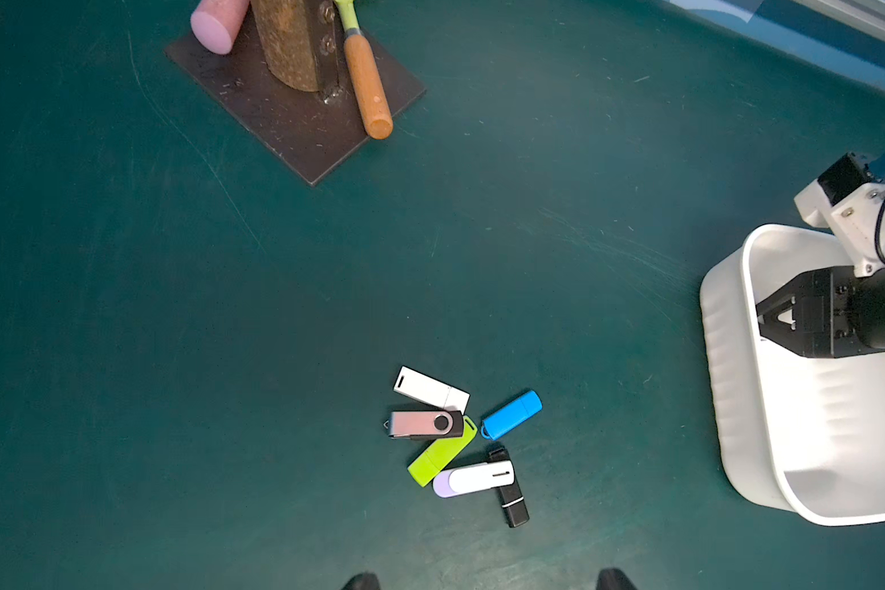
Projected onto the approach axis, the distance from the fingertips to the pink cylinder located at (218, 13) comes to 280 mm.
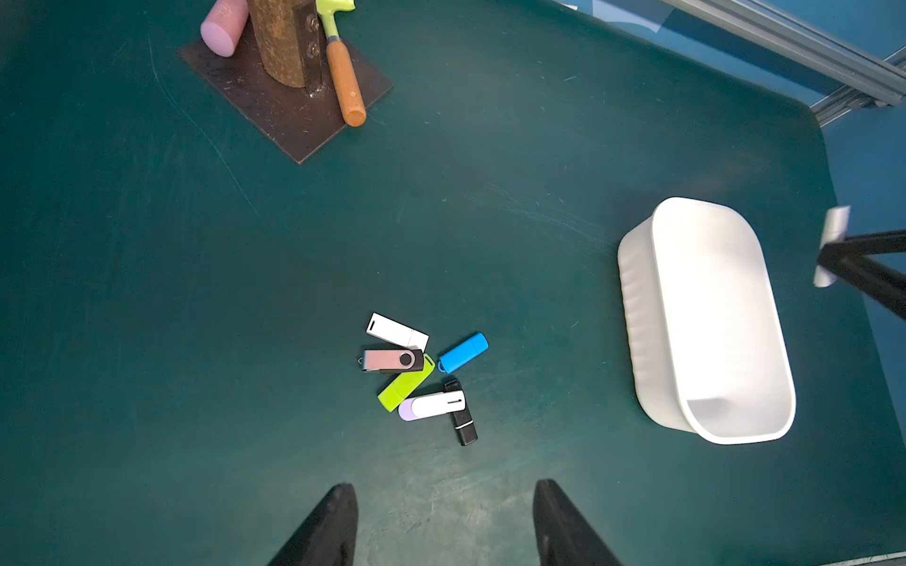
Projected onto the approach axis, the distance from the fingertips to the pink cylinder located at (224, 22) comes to 285 mm.
